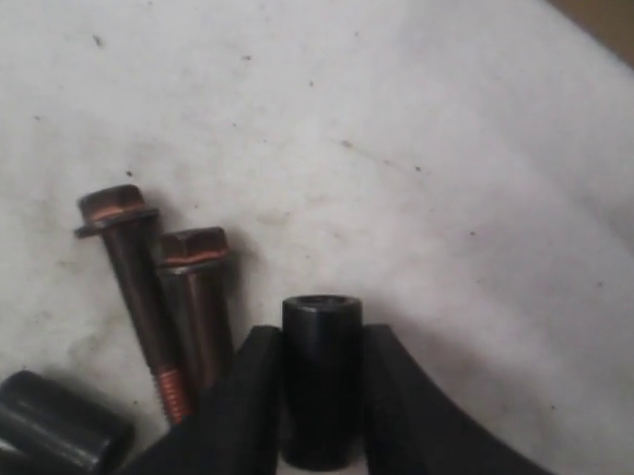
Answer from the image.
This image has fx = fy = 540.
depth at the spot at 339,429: 11.1 centimetres
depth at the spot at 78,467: 13.9 centimetres
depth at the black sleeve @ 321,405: 11.1 centimetres
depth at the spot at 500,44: 12.6 centimetres
